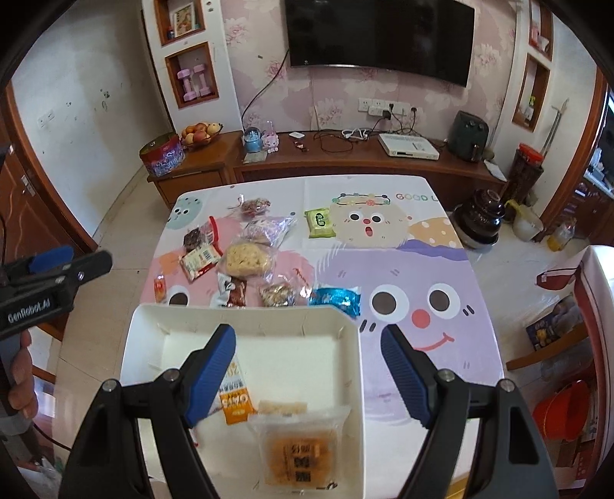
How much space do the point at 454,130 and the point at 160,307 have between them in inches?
66.99

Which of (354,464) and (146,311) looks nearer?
(354,464)

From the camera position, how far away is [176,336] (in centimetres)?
33.5

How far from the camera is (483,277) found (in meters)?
1.088

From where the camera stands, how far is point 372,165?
1.129 m

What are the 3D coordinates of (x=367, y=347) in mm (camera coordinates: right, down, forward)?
(86, 121, 317)

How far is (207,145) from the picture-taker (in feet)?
3.718

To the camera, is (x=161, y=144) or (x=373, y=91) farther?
(x=373, y=91)

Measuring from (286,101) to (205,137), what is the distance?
538 millimetres

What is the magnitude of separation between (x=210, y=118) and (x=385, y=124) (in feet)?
3.645

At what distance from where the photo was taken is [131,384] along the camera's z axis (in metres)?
0.230

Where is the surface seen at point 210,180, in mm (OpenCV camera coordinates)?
(-501, -431, 1084)

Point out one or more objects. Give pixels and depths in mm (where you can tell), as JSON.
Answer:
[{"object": "clear-wrapped orange pastry", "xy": [297, 451]}, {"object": "shallow white rectangular tray", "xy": [347, 326], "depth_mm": 280}]

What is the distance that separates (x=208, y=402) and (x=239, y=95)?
157.2 cm

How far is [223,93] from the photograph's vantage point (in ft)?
3.370

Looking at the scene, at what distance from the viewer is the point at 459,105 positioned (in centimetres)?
105.7

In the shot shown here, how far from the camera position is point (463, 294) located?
0.349 metres

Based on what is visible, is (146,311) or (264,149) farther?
(264,149)
